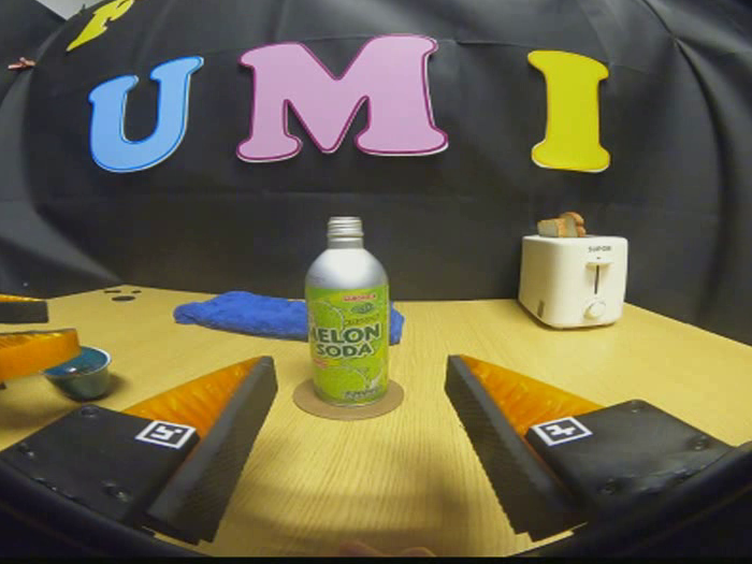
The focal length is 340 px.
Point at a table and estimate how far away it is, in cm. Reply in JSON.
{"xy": [421, 475], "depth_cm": 16.9}
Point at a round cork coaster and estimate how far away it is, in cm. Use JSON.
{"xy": [350, 411], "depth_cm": 25.9}
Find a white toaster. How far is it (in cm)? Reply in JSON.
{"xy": [574, 277], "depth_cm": 39.8}
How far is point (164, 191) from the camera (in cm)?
60.9
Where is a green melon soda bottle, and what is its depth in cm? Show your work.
Position in the image: (348, 326)
Endpoints: (307, 315), (391, 309)
Apparent span = sqrt((391 - 307)^2 + (315 - 309)^2) = 84 px
True span: about 6.6 cm
Distance = focal length * true span / apparent span = 340 * 6.6 / 84 = 26.7 cm
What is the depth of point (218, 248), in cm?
62.9
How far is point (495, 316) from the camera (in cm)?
52.0
